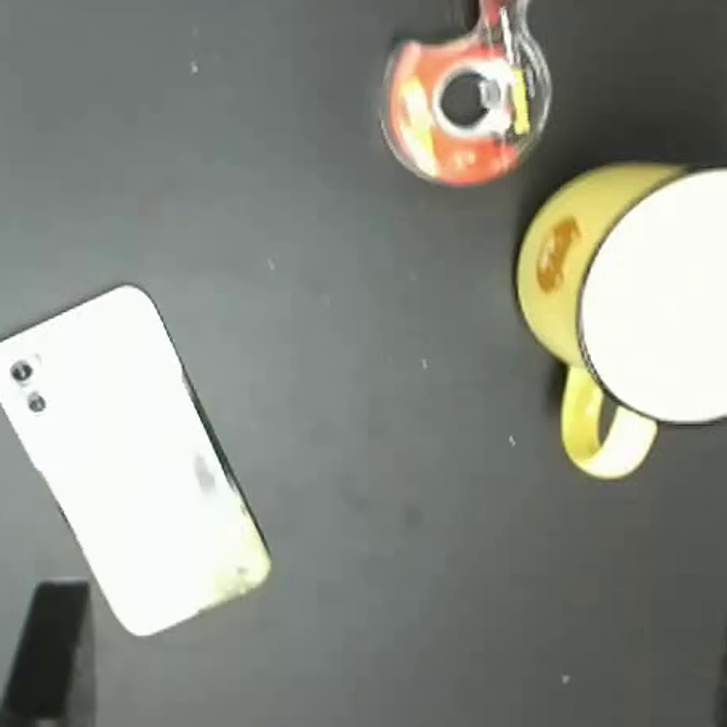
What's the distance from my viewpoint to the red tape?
Approx. 46.2 centimetres.
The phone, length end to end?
Approx. 15.1 centimetres.
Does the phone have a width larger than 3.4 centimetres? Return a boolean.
True
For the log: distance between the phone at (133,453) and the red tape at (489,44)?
Approx. 22.0 centimetres.
